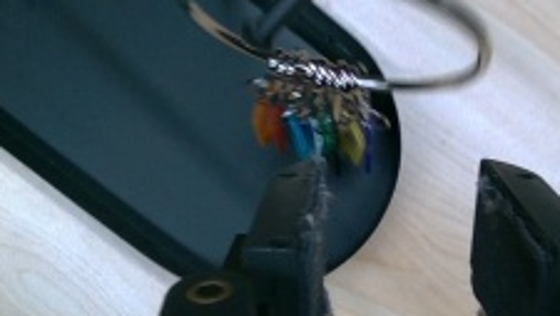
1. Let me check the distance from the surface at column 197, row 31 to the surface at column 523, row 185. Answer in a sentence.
A string stretched from the surface at column 197, row 31 to the surface at column 523, row 185 would measure 25.6 cm.
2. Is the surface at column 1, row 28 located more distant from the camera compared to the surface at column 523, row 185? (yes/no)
Yes.
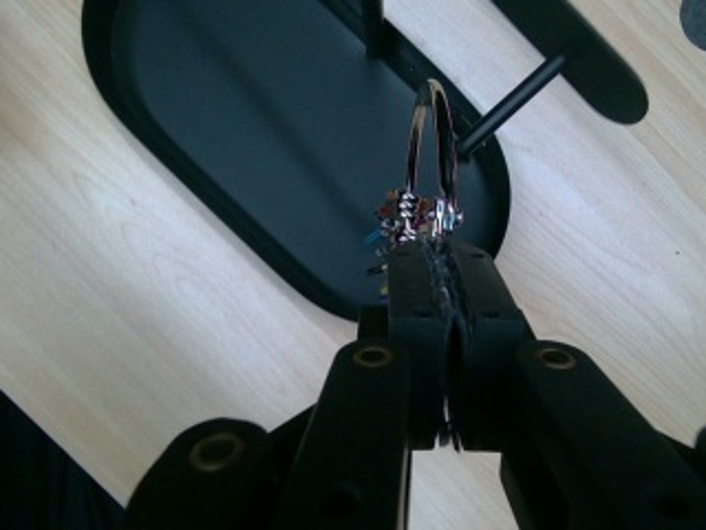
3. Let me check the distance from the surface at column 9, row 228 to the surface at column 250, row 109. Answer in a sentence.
A string stretched from the surface at column 9, row 228 to the surface at column 250, row 109 would measure 17.9 cm.
